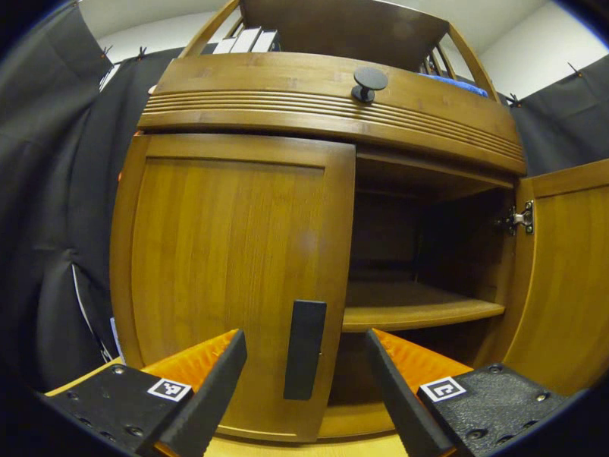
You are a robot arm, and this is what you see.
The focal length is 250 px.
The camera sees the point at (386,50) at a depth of 21.0 inches.
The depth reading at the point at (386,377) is 3.8 inches.
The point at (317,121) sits 9.6 inches from the camera.
